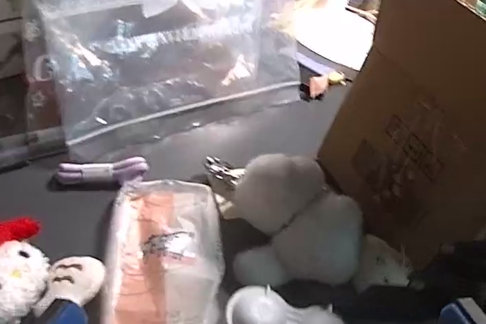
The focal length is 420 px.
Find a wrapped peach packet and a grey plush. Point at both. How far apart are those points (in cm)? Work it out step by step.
Wrapped peach packet: at (162, 270), depth ≈ 21.8 cm
Grey plush: at (306, 215), depth ≈ 23.7 cm
Gap in the image plane ≈ 8.4 cm
Depth gap = 23.7 - 21.8 = 1.9 cm
Distance = sqrt(gap in the image plane^2 + depth gap^2) = sqrt(8.4^2 + 1.9^2) = 8.6 cm
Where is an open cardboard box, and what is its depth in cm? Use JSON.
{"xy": [456, 119], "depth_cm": 21.9}
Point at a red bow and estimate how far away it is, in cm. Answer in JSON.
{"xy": [7, 233], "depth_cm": 19.4}
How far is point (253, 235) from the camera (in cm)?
27.4
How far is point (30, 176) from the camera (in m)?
0.252
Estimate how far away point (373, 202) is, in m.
0.297
